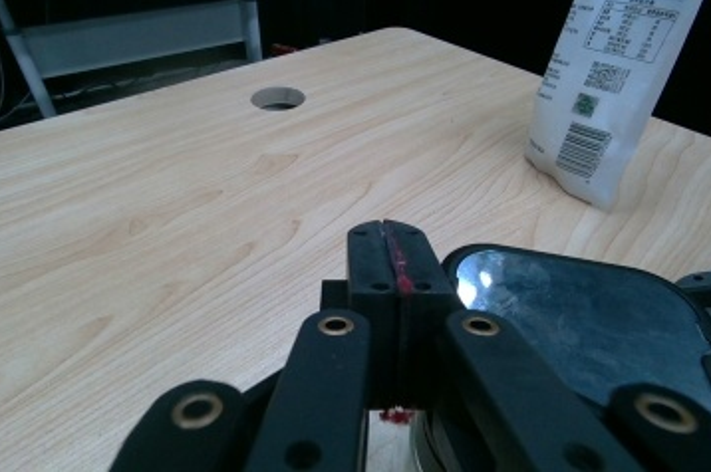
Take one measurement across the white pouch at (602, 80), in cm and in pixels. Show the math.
True span: about 6.7 cm
Edge pixels: (552, 59), (654, 103)
Span in the image = sqrt((654 - 552)^2 + (103 - 59)^2) = 111 px
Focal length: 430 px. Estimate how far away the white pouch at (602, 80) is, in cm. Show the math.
Distance = focal length * true span / span in the image = 430 * 6.7 / 111 = 26.0 cm
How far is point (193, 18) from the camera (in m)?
1.452
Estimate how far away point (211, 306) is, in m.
0.221
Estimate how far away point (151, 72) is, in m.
1.509
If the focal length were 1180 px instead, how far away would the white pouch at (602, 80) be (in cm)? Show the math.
Distance = focal length * true span / span in the image = 1180 * 6.7 / 111 = 71.2 cm
